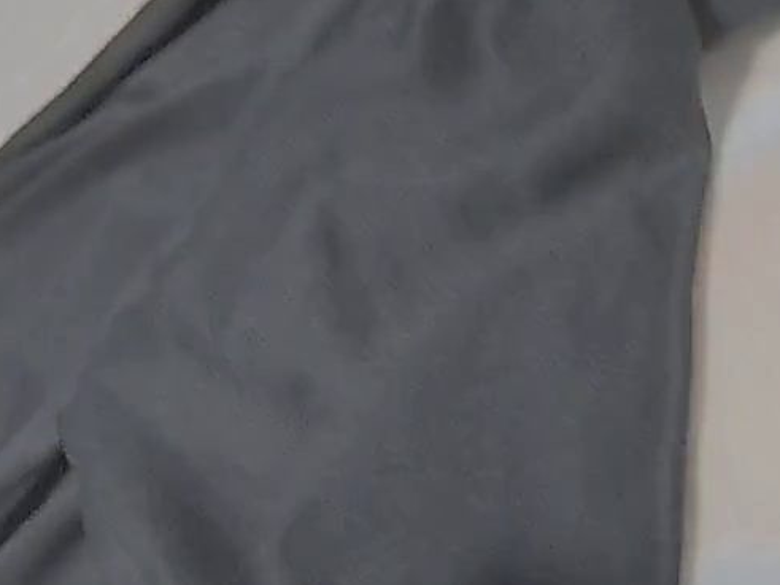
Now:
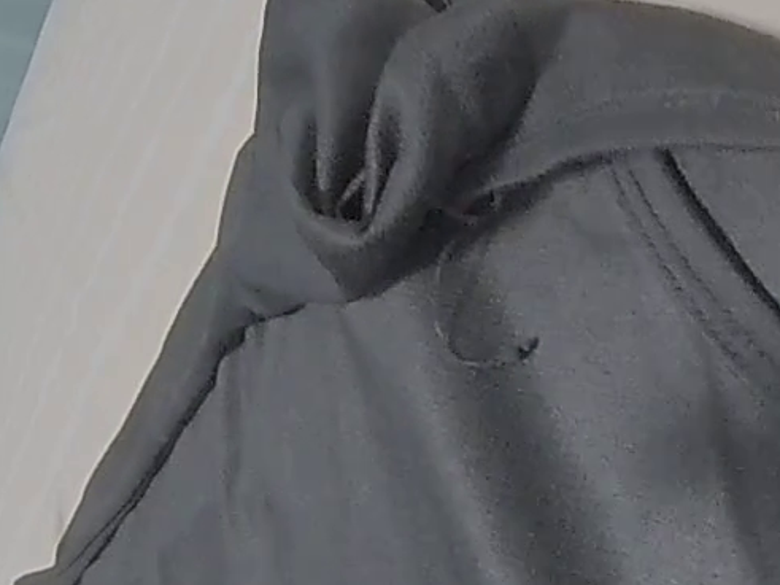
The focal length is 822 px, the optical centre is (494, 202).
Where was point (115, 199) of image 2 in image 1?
[81, 10]
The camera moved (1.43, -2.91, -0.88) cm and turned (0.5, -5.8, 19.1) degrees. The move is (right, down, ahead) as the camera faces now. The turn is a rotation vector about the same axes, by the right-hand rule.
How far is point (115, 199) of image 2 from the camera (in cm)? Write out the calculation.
In image 1: (81, 10)
Lens distortion: too large to triangulate
Depth ~ 49.4 cm
